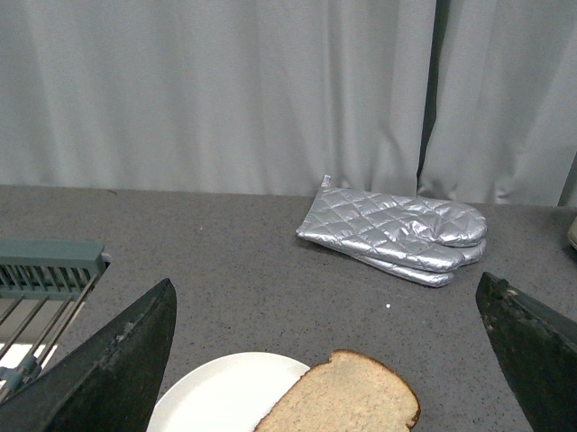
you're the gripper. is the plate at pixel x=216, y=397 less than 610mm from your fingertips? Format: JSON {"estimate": true}
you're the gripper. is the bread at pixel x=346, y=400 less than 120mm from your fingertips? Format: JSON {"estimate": false}
